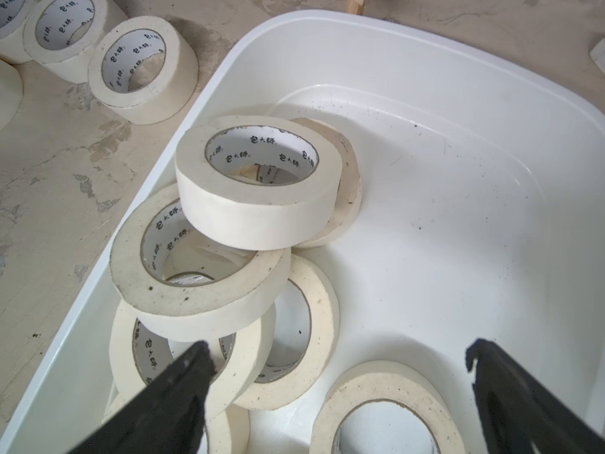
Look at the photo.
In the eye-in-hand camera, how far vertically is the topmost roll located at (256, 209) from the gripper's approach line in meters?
Up: 0.003 m
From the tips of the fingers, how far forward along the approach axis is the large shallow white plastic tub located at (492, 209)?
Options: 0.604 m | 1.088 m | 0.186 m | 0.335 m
0.186 m
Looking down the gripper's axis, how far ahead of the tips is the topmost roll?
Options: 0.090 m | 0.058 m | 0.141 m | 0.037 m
0.090 m
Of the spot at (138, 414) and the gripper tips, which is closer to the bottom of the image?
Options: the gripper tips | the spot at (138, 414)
the spot at (138, 414)
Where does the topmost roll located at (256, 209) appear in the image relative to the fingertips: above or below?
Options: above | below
above
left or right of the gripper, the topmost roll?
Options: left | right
left
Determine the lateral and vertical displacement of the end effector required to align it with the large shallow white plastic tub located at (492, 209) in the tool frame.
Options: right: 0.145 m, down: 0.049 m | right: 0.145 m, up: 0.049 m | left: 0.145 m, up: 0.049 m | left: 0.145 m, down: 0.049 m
right: 0.145 m, down: 0.049 m
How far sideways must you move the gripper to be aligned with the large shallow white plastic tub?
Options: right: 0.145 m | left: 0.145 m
right: 0.145 m
